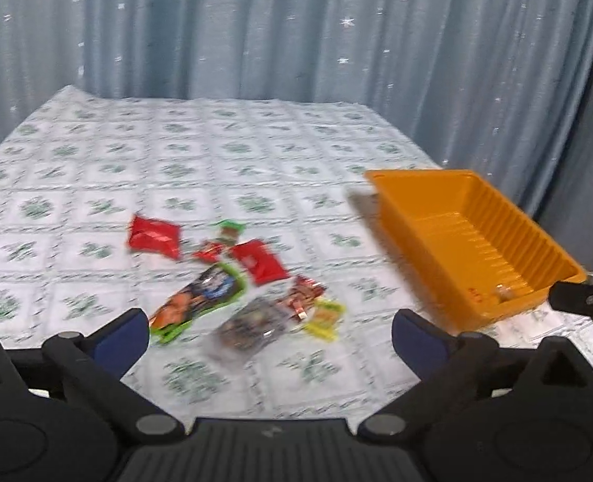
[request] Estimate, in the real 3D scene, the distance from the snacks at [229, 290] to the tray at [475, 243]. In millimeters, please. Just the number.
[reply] 370
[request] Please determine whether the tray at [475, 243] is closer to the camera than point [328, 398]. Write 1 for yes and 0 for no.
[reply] 0
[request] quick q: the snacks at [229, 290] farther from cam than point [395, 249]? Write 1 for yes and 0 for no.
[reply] 0
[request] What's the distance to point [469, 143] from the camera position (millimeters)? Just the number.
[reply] 1293
